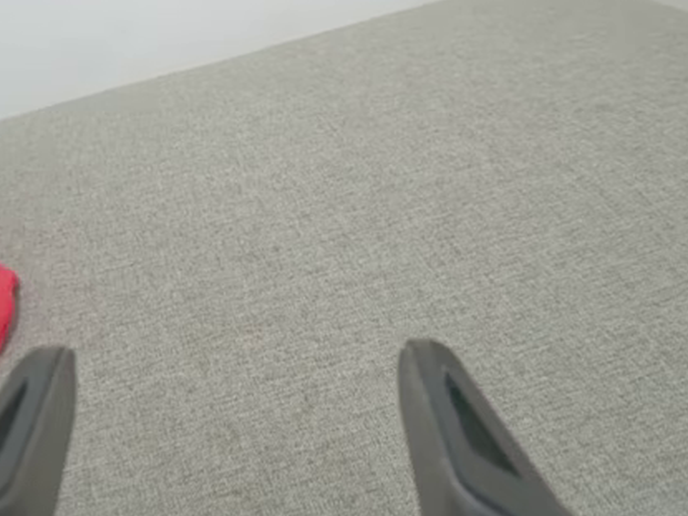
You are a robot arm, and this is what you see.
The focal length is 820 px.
Operator: How far into the scene is the spot at [667, 412], counting from the camera?
Options: 22 cm | 72 cm | 40 cm
Robot: 22 cm
Operator: Under 40 cm from the camera, the spot at [655, 365]?
Options: No | Yes
Robot: Yes
Operator: What is the direct line distance between the spot at [42, 128] and the spot at [667, 412]?
Options: 17 cm | 36 cm
Robot: 36 cm
Operator: is the spot at [624, 53] behind the spot at [262, 306] depth-wise
Options: Yes | No
Robot: Yes
Operator: Depth of the spot at [314, 221] from the viewer?
Options: 9 cm | 31 cm | 16 cm
Robot: 31 cm
